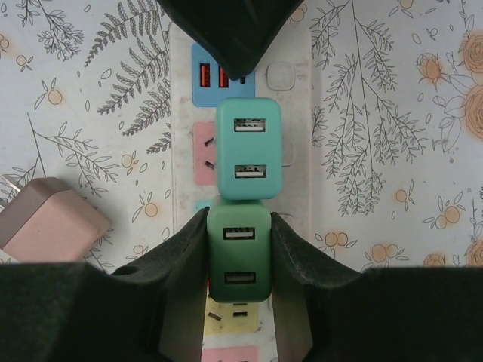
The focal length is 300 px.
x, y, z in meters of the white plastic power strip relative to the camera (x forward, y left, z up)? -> [0.162, -0.025, 0.068]
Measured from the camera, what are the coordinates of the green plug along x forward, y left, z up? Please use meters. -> [0.120, 0.002, -0.019]
